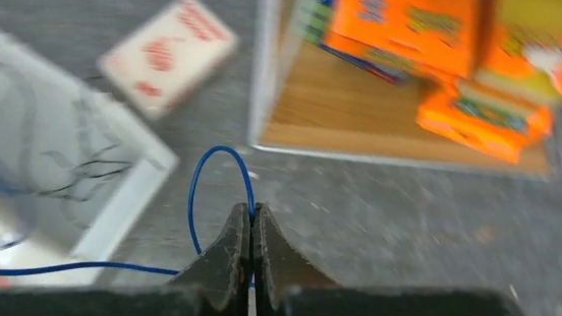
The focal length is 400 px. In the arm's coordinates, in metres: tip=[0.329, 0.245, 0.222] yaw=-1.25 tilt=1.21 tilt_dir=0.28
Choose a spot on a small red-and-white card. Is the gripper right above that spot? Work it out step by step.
Small red-and-white card: at (175, 50)
Where the gripper would land: (228, 263)
Offset right in the picture ≈ -0.051 m
Offset up in the picture ≈ 0.186 m
Picture right, in the arm's axes = (cos(yaw), sin(yaw)) = (cos(-1.25), sin(-1.25)) = (0.315, -0.949)
Picture up, in the arm's axes = (-sin(yaw), cos(yaw)) = (0.949, 0.315)
Move = offset right · picture right + offset up · picture up = -0.051 · (0.315, -0.949) + 0.186 · (0.949, 0.315) = (0.160, 0.107) m
Goal = tip + move = (0.329, 0.245) + (0.160, 0.107) = (0.489, 0.352) m
Distance to move = √(0.160² + 0.107²) = 0.192 m
Lined up (within 0.02 m)? 0.192 ≥ 0.02, so no
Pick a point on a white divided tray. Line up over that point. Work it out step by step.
White divided tray: at (19, 123)
Where the gripper would land: (228, 263)
Offset right in the picture ≈ -0.185 m
Offset up in the picture ≈ 0.118 m
Picture right, in the arm's axes = (cos(yaw), sin(yaw)) = (cos(-1.25), sin(-1.25)) = (0.315, -0.949)
Picture up, in the arm's axes = (-sin(yaw), cos(yaw)) = (0.949, 0.315)
Move = offset right · picture right + offset up · picture up = -0.185 · (0.315, -0.949) + 0.118 · (0.949, 0.315) = (0.054, 0.213) m
Goal = tip + move = (0.329, 0.245) + (0.054, 0.213) = (0.383, 0.458) m
Distance to move = √(0.054² + 0.213²) = 0.220 m
Lined up already (within 0.02 m)? 0.220 ≥ 0.02, so no
